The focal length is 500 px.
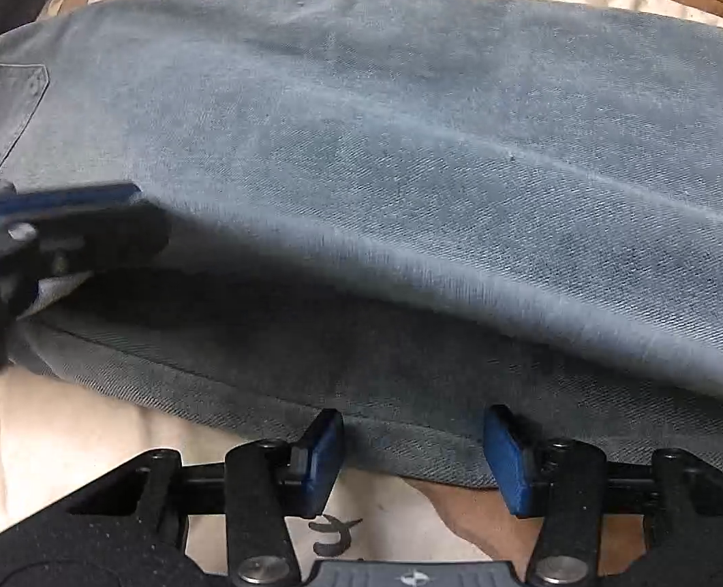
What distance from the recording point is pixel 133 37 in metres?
0.31

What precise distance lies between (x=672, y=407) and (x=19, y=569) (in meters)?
0.17

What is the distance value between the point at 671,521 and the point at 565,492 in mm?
18

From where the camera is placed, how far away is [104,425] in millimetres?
205

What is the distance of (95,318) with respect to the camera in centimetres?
21.0

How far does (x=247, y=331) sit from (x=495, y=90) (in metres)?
0.15

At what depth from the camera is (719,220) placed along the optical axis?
0.14 m

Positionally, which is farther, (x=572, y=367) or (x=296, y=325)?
(x=296, y=325)

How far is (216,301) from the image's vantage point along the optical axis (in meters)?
0.20

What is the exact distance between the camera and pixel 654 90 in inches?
7.61

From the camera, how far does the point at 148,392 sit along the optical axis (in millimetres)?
195

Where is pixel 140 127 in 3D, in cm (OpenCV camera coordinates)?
(-13.5, -9.9, 27.4)

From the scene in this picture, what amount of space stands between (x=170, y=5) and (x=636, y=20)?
0.999 feet

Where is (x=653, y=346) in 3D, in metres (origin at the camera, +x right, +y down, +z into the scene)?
(0.084, 0.015, 0.129)

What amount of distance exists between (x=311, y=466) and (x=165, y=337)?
12.8cm

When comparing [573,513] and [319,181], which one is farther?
[319,181]

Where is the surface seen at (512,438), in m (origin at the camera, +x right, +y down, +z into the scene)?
(0.032, 0.031, 0.102)

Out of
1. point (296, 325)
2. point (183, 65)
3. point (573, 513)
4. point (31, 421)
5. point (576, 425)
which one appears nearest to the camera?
point (573, 513)

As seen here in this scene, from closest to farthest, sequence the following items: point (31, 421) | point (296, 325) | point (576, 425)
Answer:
point (576, 425) → point (296, 325) → point (31, 421)

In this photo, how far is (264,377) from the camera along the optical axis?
17.7 cm

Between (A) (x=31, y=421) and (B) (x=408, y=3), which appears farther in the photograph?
(B) (x=408, y=3)

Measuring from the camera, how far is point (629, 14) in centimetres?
20.7

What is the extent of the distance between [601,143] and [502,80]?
0.06 m
